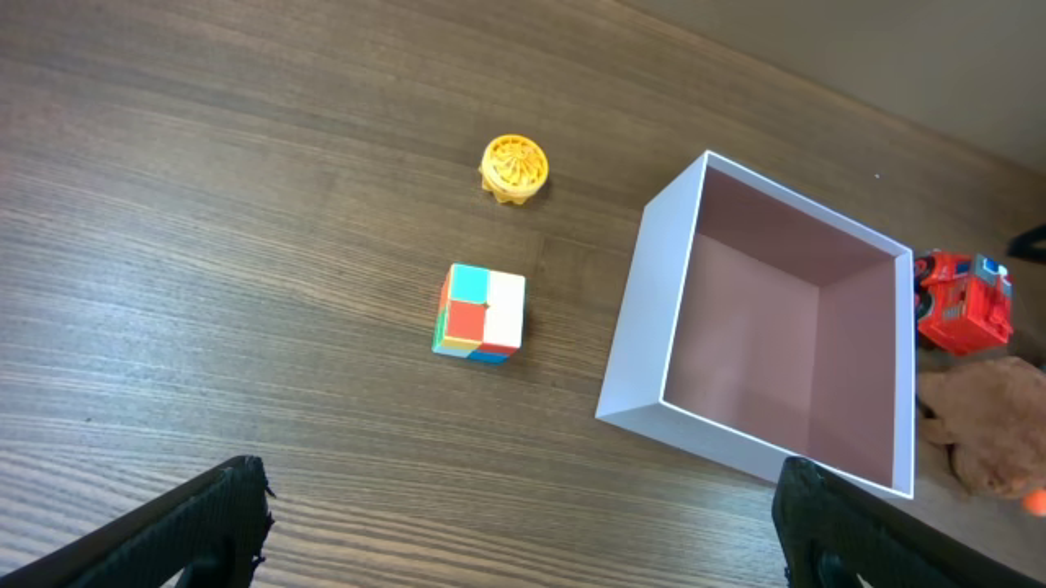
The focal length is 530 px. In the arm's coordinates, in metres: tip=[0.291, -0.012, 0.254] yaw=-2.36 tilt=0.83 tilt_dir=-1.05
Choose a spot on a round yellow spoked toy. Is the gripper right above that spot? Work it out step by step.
Round yellow spoked toy: at (514, 165)
Where the gripper would land: (403, 481)
Error right in the image ≈ 0.062 m
Error up in the image ≈ 0.230 m
Image right, in the arm's axes = (cos(yaw), sin(yaw)) = (cos(-2.36), sin(-2.36)) = (-0.710, -0.704)
Image up, in the arm's axes = (-sin(yaw), cos(yaw)) = (0.704, -0.710)
Move = error right × image right + error up × image up = 0.062 × (-0.710, -0.704) + 0.230 × (0.704, -0.710) = (0.118, -0.207) m
New position = tip + move = (0.291, -0.012) + (0.118, -0.207) = (0.409, -0.219) m
Distance to move = √(0.118² + (-0.207)²) = 0.238 m
Lined up (within 0.02 m)? 0.238 ≥ 0.02, so no
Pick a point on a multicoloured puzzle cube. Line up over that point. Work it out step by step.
Multicoloured puzzle cube: at (481, 299)
Where the gripper would land: (403, 481)
Error right in the image ≈ 0.036 m
Error up in the image ≈ 0.110 m
Image right, in the arm's axes = (cos(yaw), sin(yaw)) = (cos(-2.36), sin(-2.36)) = (-0.710, -0.704)
Image up, in the arm's axes = (-sin(yaw), cos(yaw)) = (0.704, -0.710)
Move = error right × image right + error up × image up = 0.036 × (-0.710, -0.704) + 0.110 × (0.704, -0.710) = (0.052, -0.103) m
New position = tip + move = (0.291, -0.012) + (0.052, -0.103) = (0.343, -0.115) m
Distance to move = √(0.052² + (-0.103)²) = 0.115 m
Lined up before moving (within 0.02 m)? 0.115 ≥ 0.02, so no
